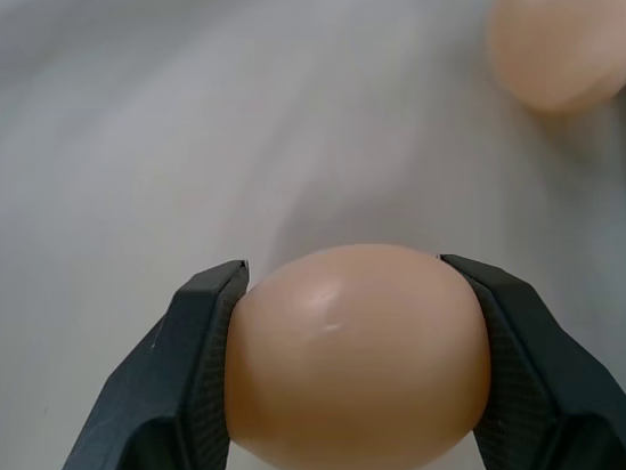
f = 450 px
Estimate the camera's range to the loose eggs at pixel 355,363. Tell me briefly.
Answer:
Roughly 7 cm from the viewpoint.
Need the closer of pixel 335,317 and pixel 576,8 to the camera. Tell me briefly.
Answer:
Should be pixel 335,317.
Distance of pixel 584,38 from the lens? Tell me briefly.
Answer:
11 cm, roughly.
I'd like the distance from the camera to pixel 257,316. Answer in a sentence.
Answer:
It's about 8 cm away.
